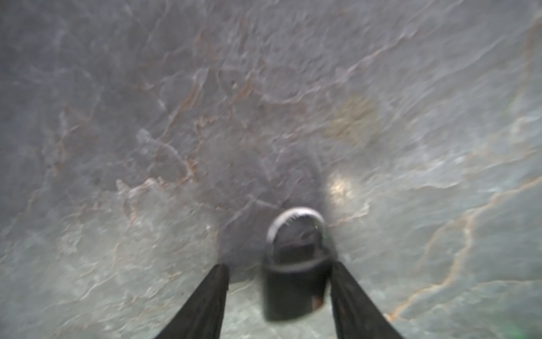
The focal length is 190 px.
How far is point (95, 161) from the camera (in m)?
0.082
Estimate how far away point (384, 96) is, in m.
0.075
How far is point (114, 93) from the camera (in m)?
0.075
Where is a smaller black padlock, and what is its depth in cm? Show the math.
Location: (296, 265)
Endpoints: (297, 207), (298, 317)
Size in pixels = √((298 - 297)² + (317 - 207)²) = 110 px
Physical size ≈ 5.1 cm
Depth = focal length · physical size / size in pixels = 190 · 5.1 / 110 = 8.8 cm
